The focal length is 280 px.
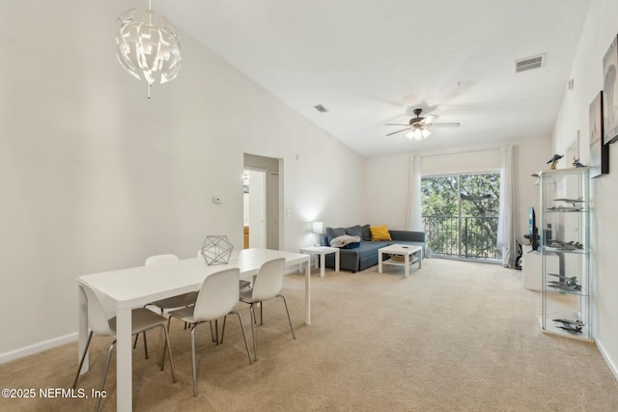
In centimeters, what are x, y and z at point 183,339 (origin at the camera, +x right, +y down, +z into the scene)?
(-122, 130, 273)

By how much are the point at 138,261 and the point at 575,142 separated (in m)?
5.35

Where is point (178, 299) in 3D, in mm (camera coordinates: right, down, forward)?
(-1199, 858, 2564)

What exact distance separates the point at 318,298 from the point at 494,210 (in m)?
4.94

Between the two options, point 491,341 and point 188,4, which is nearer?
point 491,341

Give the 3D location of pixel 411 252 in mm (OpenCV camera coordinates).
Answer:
(1892, 853, 5148)

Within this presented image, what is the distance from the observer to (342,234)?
6.06 m

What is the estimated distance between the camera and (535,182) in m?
5.57

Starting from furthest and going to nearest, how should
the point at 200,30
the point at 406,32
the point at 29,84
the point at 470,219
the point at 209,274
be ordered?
the point at 470,219
the point at 200,30
the point at 406,32
the point at 29,84
the point at 209,274

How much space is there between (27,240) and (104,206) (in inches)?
25.9

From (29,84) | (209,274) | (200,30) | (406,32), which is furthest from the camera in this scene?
(200,30)

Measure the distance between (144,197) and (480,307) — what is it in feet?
14.3

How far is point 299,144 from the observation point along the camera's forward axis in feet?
18.5

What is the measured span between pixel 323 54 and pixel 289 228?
300 centimetres

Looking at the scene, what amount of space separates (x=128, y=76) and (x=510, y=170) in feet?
22.7

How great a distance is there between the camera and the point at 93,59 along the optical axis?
2.90 m

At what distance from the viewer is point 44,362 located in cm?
239

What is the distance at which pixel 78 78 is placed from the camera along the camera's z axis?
280cm

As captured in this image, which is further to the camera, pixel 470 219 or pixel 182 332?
pixel 470 219

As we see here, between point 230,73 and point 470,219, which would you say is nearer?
point 230,73

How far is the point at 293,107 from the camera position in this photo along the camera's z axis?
5.38 m

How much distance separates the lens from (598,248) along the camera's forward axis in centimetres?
244

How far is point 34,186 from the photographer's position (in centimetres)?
255
